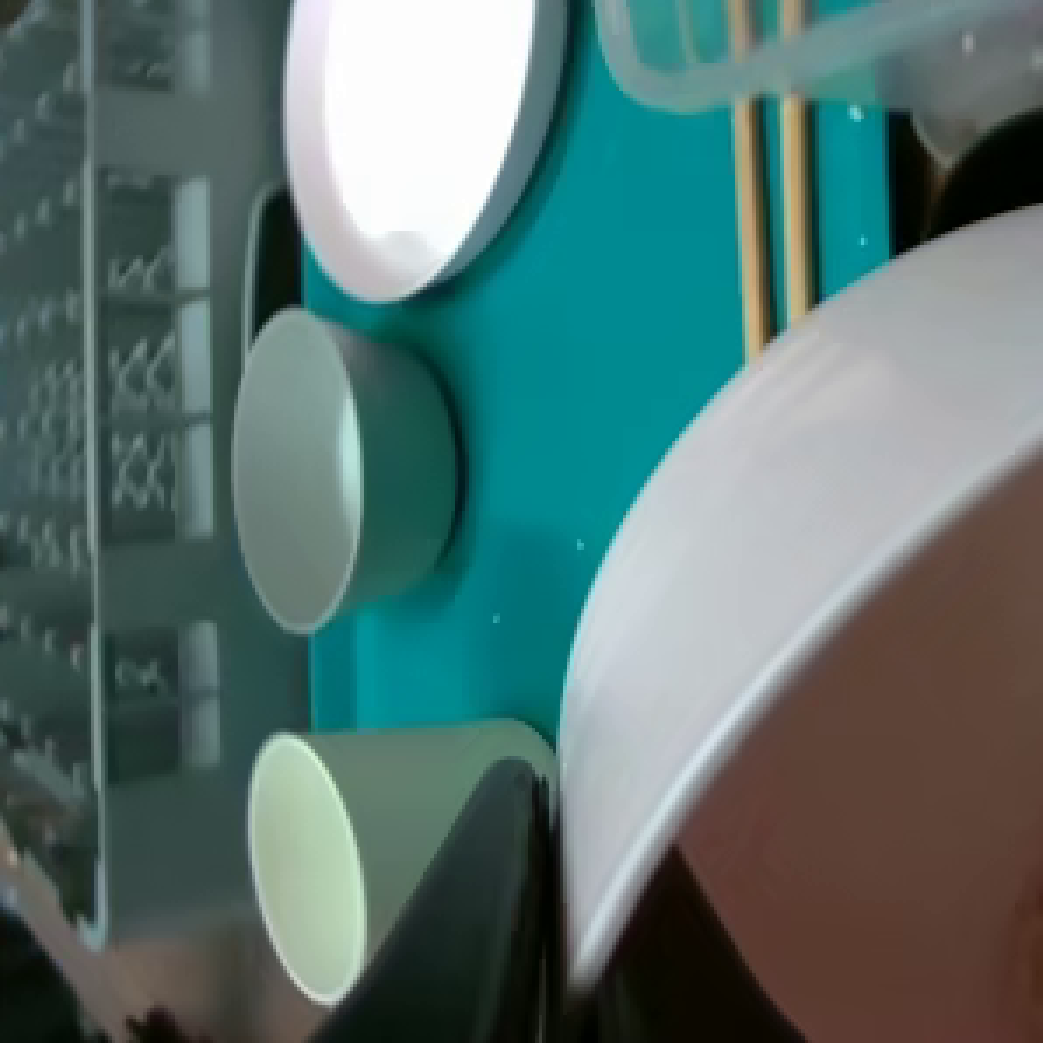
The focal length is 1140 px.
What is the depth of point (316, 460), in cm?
47.8
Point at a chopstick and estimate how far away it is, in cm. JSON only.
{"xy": [750, 155], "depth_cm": 29.7}
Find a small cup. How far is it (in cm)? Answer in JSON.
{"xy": [330, 484], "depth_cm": 48.0}
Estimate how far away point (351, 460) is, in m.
0.483
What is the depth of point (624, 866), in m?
0.068
